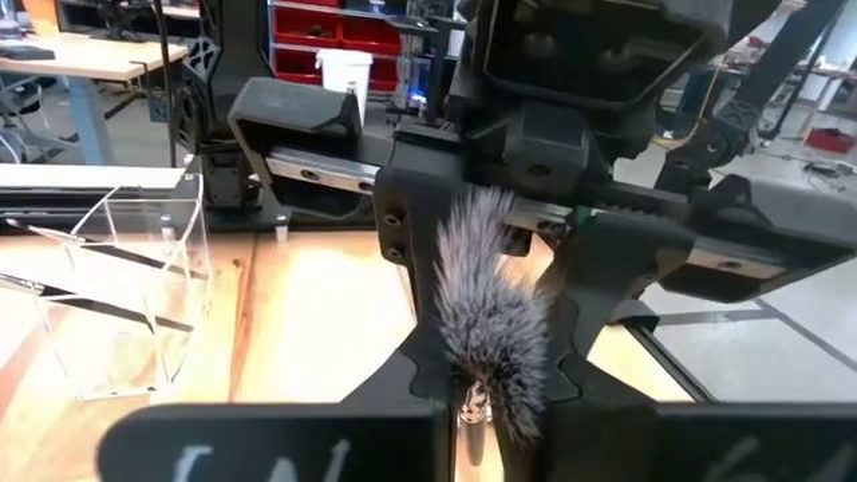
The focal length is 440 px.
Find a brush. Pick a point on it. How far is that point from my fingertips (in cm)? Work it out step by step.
Where the fingertips would meet: pixel (472, 320), depth ≈ 11.0 cm
Brush: pixel (489, 340), depth ≈ 8.8 cm
Forward = object depth − fingertip depth = 8.8 − 11.0 = -2.2 cm
Right of the fingertips ≈ 0.2 cm
Down from the fingertips ≈ 0.0 cm
Distance = √(forward² + right² + down²) = √((-2.2)² + 0.2² + 0.0²) = 2.2 cm
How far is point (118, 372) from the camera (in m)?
0.284
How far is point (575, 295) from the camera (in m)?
0.124
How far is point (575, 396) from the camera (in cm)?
6.0
